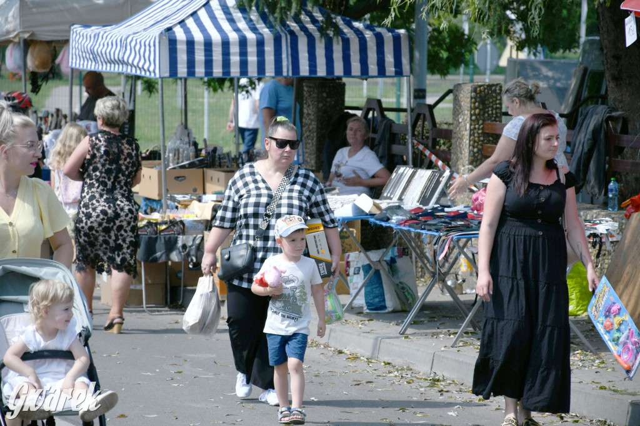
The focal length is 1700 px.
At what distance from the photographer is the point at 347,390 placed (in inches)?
485

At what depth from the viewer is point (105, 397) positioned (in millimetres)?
7527

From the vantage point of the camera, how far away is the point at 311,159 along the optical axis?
949 inches

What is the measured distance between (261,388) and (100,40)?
11.1 metres

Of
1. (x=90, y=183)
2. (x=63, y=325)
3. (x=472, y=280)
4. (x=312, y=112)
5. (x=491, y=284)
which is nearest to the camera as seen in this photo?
(x=63, y=325)

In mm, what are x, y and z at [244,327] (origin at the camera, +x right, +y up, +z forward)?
(-489, -739, 10977)

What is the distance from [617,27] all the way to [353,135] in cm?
320

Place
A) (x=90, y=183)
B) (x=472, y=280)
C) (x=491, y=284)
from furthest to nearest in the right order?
(x=472, y=280)
(x=90, y=183)
(x=491, y=284)

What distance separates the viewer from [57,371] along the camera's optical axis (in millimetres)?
7949

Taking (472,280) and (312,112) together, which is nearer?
(472,280)

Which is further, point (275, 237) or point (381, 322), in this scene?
point (381, 322)

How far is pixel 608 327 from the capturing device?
1037 cm

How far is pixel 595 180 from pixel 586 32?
2167 cm

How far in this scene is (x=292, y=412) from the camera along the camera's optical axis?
10.0 meters

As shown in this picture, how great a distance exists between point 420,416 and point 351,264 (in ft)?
19.7

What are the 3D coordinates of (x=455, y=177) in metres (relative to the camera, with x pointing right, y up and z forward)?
(1.44, 0.38, 18.11)

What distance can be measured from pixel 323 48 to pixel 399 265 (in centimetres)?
408

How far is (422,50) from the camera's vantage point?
971 inches

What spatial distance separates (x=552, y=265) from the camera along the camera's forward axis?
985 cm

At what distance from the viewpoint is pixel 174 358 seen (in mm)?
14133

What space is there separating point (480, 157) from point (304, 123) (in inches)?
220

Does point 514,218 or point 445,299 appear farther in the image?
point 445,299

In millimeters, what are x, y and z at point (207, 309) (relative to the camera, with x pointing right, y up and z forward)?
(-750, -646, 11391)
